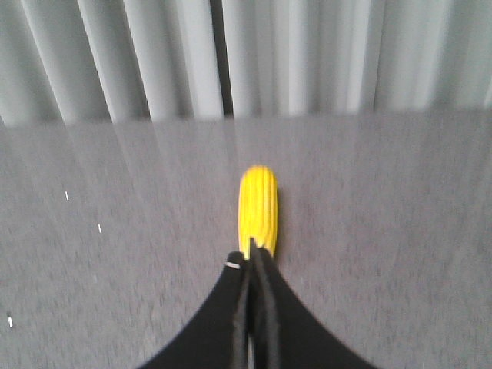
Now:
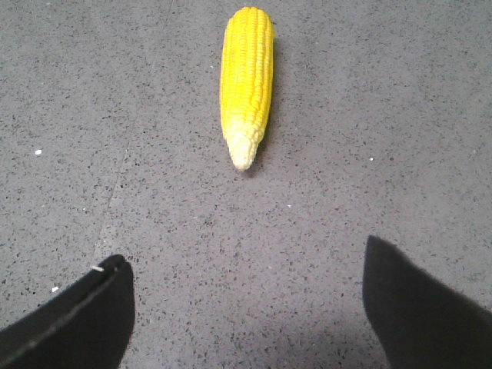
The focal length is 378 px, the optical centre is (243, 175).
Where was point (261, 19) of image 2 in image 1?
[266, 174]
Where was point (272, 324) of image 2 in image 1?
out of view
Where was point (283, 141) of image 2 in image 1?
[290, 258]
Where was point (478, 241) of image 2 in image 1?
[457, 336]
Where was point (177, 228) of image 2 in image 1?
hidden
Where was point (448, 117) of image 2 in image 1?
[420, 238]
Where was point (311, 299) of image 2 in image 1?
out of view
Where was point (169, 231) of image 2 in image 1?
hidden
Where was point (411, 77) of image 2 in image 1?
[387, 210]
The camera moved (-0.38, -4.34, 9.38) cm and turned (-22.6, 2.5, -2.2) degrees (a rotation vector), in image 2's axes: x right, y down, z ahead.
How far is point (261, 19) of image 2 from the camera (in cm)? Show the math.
Same point in image 1: (266, 174)
Lens distortion: small
Corrected for the turn = (266, 174) rotated by (22.6, -2.5, 2.2) degrees = (254, 17)
Shift in x = 254 − 261 = -7 px, too small to triangulate
Estimated depth ≈ 37.2 cm
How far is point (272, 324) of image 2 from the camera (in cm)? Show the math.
Same point in image 1: out of view, so can't triangulate
Estimated depth ≈ 25.9 cm
